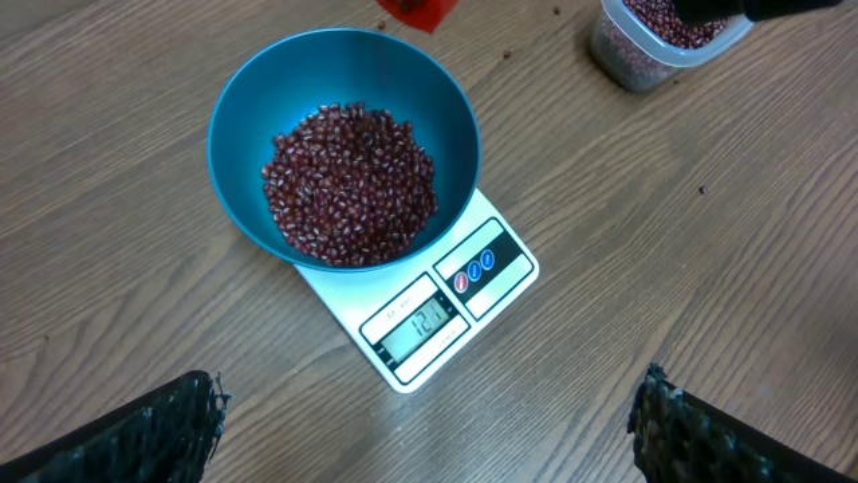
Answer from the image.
The sideways and vertical offset from the gripper's axis to the blue bowl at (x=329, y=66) is 7.4 cm left and 4.9 cm up.
Measured from the fingertips, the white scale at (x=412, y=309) is 23.3 cm away.
The forward distance from the fingertips along the gripper's axis to the blue bowl is 26.7 cm.
